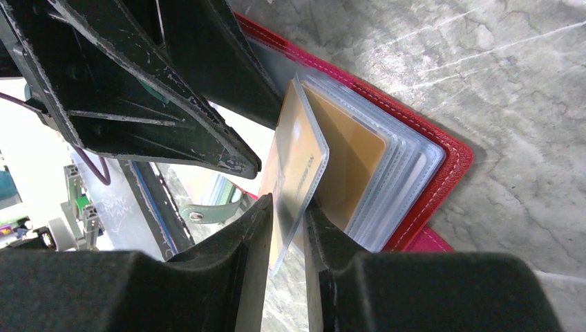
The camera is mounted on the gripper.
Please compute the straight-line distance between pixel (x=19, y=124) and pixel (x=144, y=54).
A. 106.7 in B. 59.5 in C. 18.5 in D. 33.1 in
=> A. 106.7 in
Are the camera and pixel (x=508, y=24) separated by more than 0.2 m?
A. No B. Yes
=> A. No
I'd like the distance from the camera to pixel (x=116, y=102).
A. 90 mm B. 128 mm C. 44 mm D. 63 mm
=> B. 128 mm
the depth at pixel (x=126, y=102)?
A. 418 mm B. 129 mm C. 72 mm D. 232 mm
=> B. 129 mm
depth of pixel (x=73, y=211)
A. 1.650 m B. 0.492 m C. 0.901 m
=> C. 0.901 m
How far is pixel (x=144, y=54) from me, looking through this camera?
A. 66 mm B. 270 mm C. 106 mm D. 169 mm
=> C. 106 mm
